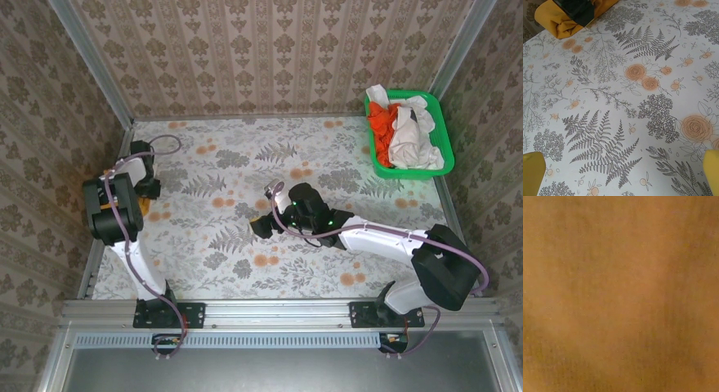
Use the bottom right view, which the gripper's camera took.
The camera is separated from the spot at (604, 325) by 8.1 cm.
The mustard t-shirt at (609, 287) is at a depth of 7.9 cm.
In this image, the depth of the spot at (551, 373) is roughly 8.7 cm.
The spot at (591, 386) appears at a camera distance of 8.5 cm.
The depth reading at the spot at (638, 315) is 7.8 cm.
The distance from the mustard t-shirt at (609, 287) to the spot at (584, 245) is 1.0 cm.
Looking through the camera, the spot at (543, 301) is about 8.4 cm away.
